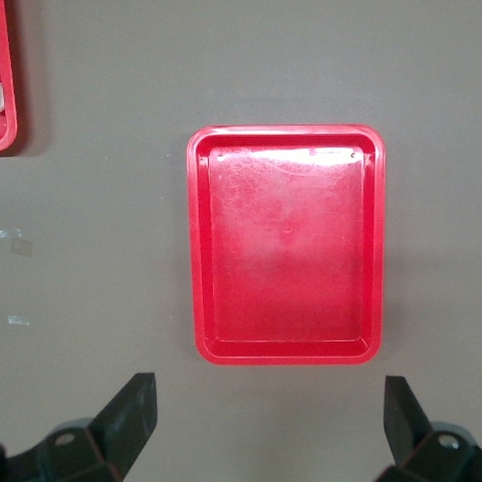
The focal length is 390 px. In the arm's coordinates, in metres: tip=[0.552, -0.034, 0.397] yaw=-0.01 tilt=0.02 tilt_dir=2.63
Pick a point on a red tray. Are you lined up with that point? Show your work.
Red tray: at (287, 198)
Going straight down, the gripper lands at: (294, 254)
Error right in the image ~ -0.009 m
Error up in the image ~ 0.080 m
Image right, in the arm's axes = (cos(yaw), sin(yaw)) = (cos(-0.01), sin(-0.01)) = (1.000, -0.010)
Image up, in the arm's axes = (-sin(yaw), cos(yaw)) = (0.010, 1.000)
Move = error right * image right + error up * image up = -0.009 * (1.000, -0.010) + 0.080 * (0.010, 1.000) = (-0.008, 0.080) m
Target = tip + move = (0.552, -0.034) + (-0.008, 0.080) = (0.544, 0.046) m
Length of the move = sqrt((-0.008)**2 + 0.080**2) = 0.080 m
Lined up (within 0.02 m)? 0.080 >= 0.02, so no
